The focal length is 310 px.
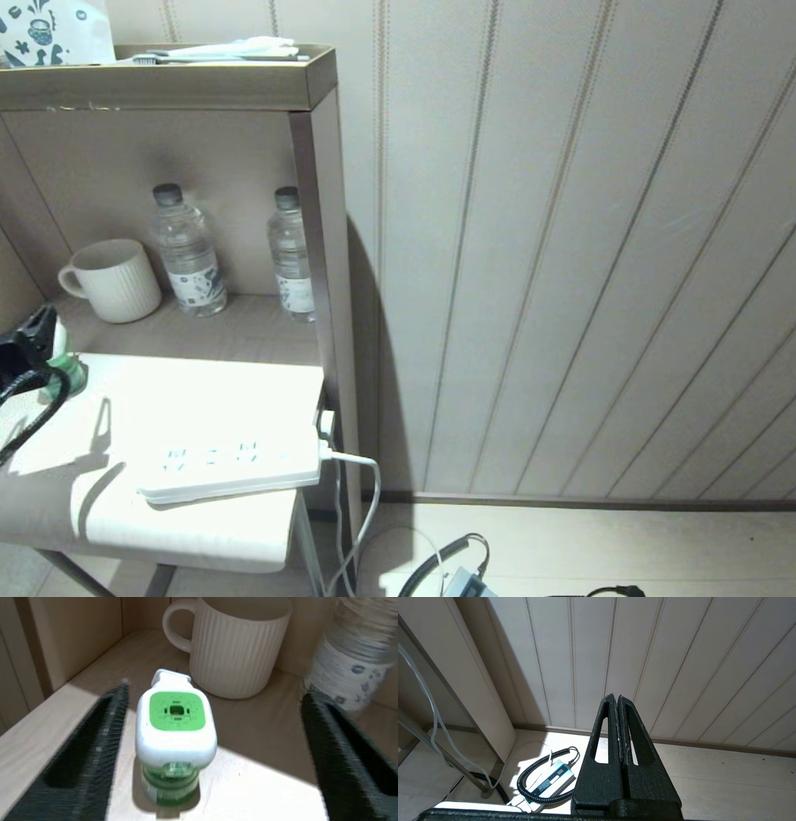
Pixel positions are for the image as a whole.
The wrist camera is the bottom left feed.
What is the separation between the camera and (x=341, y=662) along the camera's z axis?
28.3cm

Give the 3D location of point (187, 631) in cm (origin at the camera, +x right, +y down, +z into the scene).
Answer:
(-1.4, -9.3, 37.7)

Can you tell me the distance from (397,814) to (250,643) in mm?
233

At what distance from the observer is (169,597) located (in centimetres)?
37.7

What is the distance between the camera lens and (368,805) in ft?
0.257

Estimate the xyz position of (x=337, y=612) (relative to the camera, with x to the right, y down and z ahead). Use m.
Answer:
(0.122, -0.085, 0.277)

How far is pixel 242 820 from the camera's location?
9.45 inches

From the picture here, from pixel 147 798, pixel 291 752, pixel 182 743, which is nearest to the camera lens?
pixel 182 743

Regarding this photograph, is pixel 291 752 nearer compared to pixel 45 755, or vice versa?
pixel 45 755

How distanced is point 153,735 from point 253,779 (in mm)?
121

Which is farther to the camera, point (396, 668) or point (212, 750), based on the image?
point (396, 668)

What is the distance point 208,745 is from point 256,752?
0.116m

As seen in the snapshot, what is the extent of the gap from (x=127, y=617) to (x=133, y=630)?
22 millimetres

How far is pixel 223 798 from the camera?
0.251 meters

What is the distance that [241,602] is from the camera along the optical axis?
0.346 m

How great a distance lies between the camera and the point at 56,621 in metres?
0.275

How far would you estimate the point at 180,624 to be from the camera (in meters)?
0.370

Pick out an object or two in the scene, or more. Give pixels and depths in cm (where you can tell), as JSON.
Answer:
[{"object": "ribbed cream mug", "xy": [240, 637], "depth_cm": 28.7}, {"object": "water bottle", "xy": [372, 621]}]
